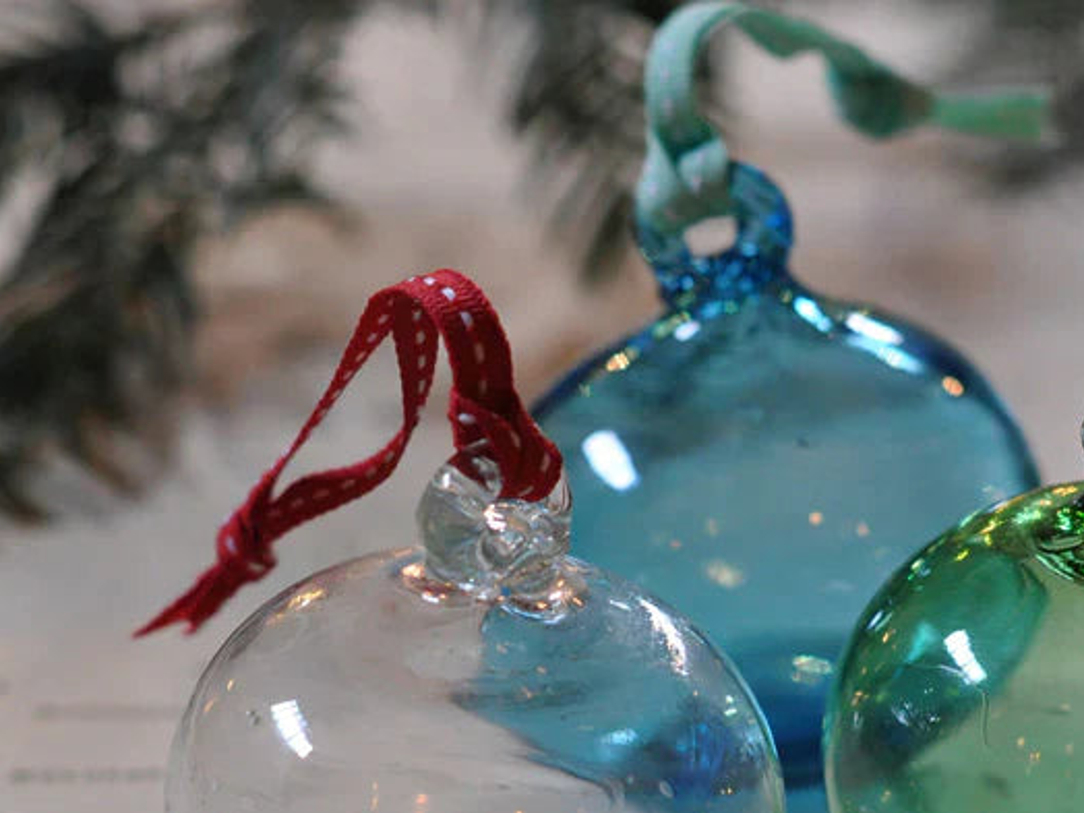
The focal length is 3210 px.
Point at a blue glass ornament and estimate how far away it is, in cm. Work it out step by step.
Location: (772, 456)
Endpoints: (735, 170), (816, 778)
Apparent span = sqrt((816 - 735)**2 + (778 - 170)**2) = 613 px
Real span ~ 8.4 cm
Distance = focal length * real span / apparent span = 3210 * 8.4 / 613 = 44.0 cm
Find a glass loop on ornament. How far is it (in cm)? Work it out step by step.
Location: (733, 259)
Endpoints: (656, 284), (787, 212)
Apparent span = sqrt((787 - 656)**2 + (284 - 212)**2) = 149 px
Real span ~ 2.1 cm
Distance = focal length * real span / apparent span = 3210 * 2.1 / 149 = 45.2 cm
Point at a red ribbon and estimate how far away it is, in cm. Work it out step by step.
Location: (344, 485)
Endpoints: (137, 634), (505, 336)
Apparent span = sqrt((505 - 137)**2 + (634 - 336)**2) = 474 px
Real span ~ 5.4 cm
Distance = focal length * real span / apparent span = 3210 * 5.4 / 474 = 36.6 cm
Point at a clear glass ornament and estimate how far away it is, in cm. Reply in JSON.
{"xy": [476, 807], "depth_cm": 36.2}
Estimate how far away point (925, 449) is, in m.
0.444
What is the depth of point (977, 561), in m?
0.389
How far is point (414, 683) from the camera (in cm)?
36.4
